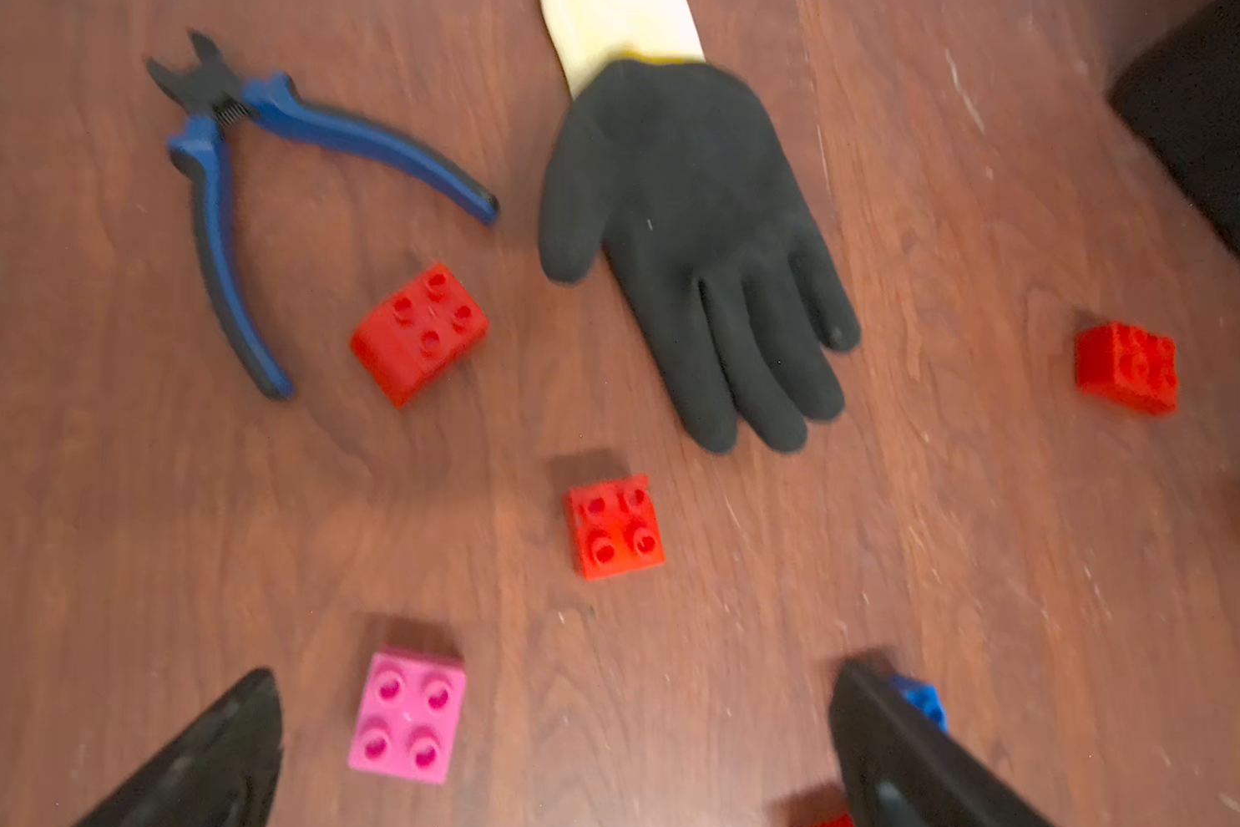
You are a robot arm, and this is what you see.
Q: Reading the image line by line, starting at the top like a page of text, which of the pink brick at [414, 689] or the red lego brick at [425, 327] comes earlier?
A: the red lego brick
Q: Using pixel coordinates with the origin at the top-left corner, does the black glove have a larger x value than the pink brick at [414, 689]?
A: yes
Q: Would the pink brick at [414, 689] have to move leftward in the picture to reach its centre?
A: no
